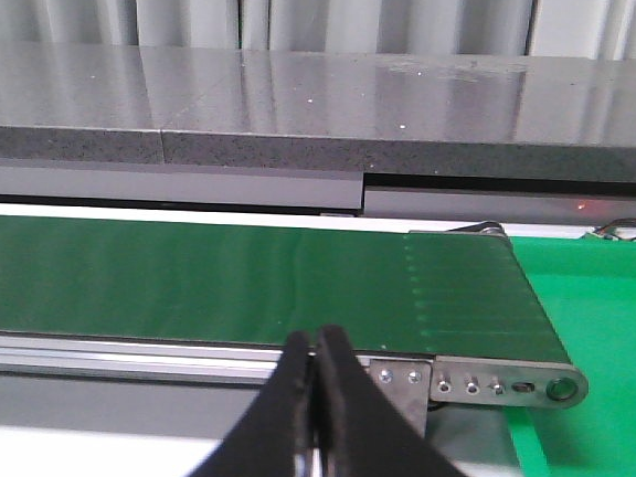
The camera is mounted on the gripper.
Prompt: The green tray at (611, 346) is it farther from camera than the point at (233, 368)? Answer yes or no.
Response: yes

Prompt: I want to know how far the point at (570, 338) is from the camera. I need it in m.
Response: around 0.421 meters

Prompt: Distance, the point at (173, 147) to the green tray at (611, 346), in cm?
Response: around 44.9 centimeters

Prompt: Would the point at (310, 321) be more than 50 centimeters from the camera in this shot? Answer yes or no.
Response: no

